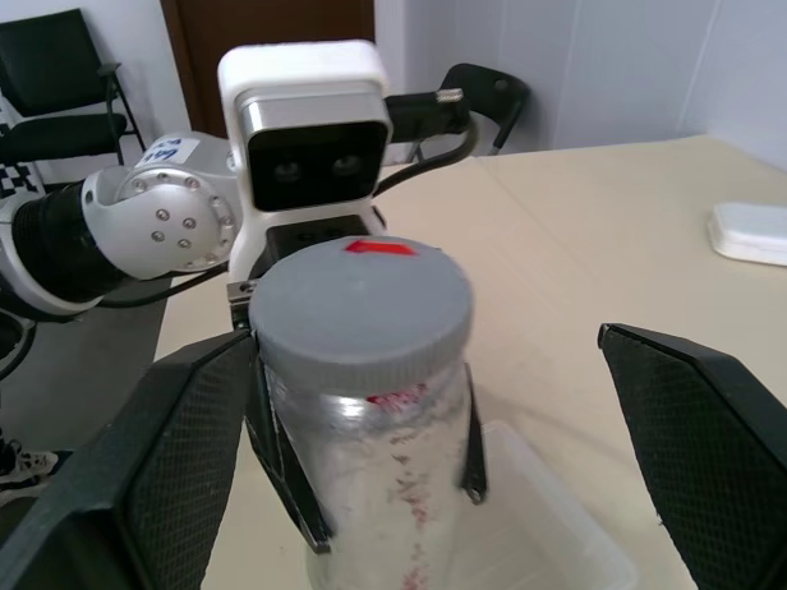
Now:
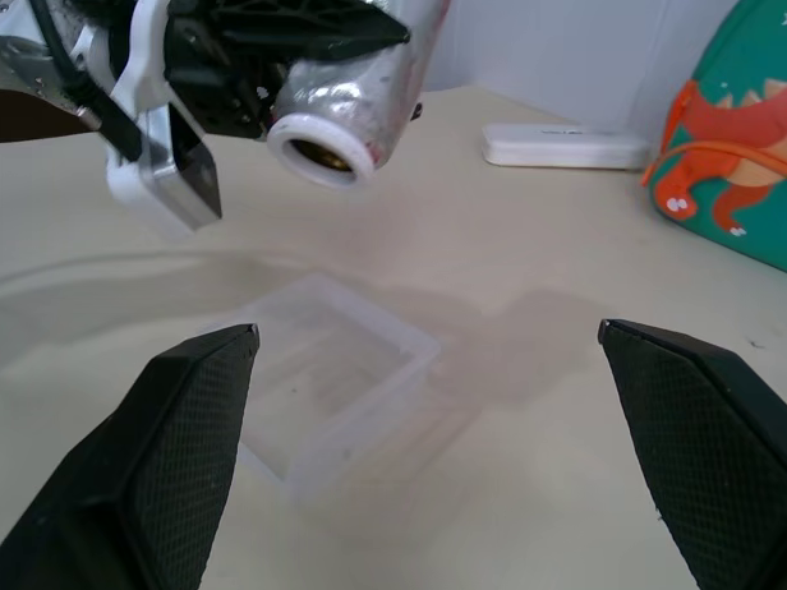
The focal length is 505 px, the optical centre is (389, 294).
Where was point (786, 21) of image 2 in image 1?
out of view
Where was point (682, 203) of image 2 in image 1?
out of view
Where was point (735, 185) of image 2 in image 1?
out of view
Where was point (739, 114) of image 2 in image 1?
out of view
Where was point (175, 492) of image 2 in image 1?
on the gripper
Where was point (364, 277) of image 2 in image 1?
[549, 401]
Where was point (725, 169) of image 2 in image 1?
out of view
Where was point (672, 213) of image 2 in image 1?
out of view
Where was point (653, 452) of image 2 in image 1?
on the gripper
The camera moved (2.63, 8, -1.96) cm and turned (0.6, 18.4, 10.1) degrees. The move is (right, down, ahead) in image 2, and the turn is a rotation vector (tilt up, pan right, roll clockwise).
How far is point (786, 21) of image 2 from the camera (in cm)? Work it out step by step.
In image 1: out of view, so can't triangulate
Estimated depth ~ 43.3 cm
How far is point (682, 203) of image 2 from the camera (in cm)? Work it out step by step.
In image 1: out of view, so can't triangulate
Estimated depth ~ 47.5 cm
